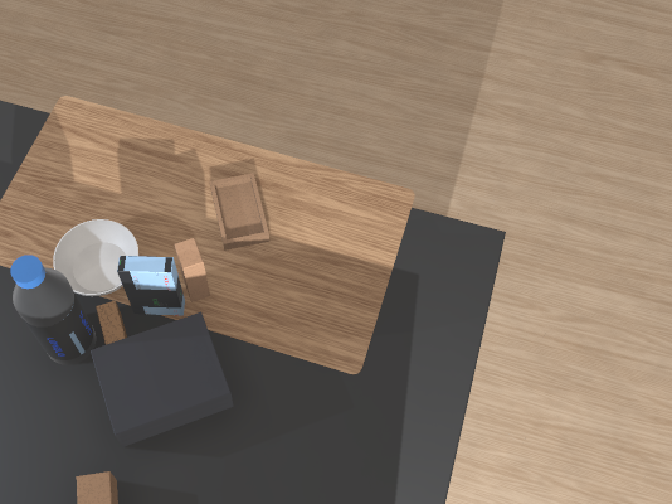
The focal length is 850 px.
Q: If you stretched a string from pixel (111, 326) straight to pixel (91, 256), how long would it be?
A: 0.12 m
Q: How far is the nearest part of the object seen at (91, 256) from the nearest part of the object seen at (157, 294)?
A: 0.01 m
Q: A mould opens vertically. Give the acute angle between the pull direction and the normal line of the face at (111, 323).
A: 0°
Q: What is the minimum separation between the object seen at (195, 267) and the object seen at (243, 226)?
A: 0.04 m
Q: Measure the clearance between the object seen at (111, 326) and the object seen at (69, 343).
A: 0.01 m
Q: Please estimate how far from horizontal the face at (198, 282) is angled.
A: 90°
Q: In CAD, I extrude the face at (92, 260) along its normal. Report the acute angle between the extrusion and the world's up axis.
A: 0°
